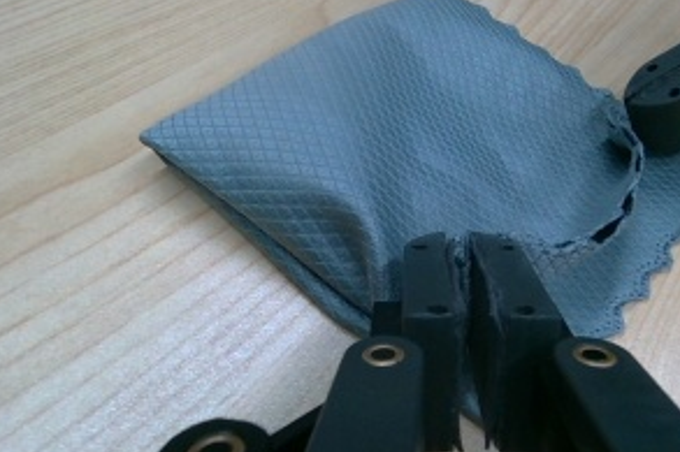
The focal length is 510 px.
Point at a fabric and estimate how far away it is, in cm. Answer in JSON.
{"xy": [414, 128], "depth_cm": 13.1}
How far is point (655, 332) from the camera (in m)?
0.126
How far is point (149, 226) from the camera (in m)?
0.122
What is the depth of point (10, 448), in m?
0.092
